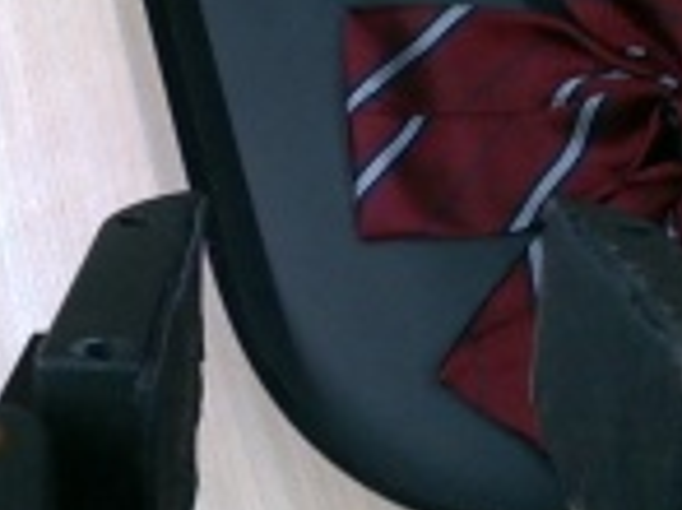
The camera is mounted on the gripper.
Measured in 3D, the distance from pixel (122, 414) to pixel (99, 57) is 8.9 in.
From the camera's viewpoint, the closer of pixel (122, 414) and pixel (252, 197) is pixel (122, 414).
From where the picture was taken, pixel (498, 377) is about 10.2 in away.
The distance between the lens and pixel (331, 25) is 10.8 in.
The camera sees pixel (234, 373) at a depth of 10.5 in.
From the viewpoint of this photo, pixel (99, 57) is 11.0 in away.
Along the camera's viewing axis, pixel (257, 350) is 10.2 in out.
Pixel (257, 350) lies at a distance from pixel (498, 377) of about 2.4 in.
